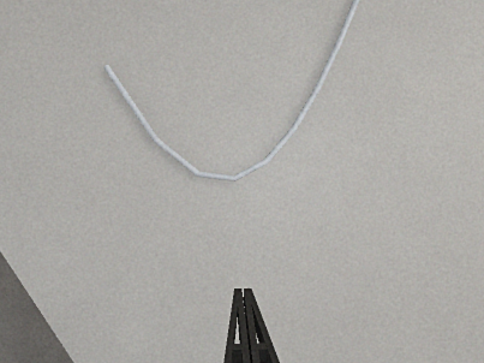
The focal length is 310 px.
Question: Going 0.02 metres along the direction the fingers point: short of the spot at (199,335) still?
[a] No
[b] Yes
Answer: b

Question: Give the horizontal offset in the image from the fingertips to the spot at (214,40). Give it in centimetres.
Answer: 1.1 centimetres left

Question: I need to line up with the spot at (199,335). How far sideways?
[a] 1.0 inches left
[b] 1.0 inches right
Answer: a

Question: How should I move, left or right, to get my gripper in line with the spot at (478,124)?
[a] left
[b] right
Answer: b

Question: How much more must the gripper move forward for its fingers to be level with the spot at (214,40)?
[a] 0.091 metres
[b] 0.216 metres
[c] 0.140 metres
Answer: c

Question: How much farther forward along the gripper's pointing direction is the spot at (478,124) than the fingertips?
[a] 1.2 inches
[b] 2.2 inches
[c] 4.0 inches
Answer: c

